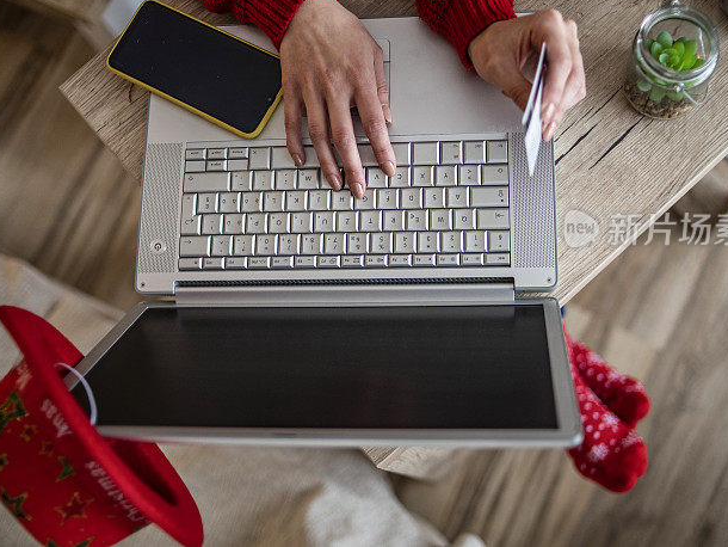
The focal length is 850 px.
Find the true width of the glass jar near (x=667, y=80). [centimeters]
It measures about 6.6 centimeters.
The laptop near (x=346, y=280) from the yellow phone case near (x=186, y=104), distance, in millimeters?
About 200 millimeters.
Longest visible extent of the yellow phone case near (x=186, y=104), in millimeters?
Looks like 142 millimeters.
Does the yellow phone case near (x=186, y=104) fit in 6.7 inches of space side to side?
Yes.
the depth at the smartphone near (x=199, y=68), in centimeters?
Somewhere near 71.7 centimeters.
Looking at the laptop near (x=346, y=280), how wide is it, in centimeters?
I'd put it at 32.6 centimeters.
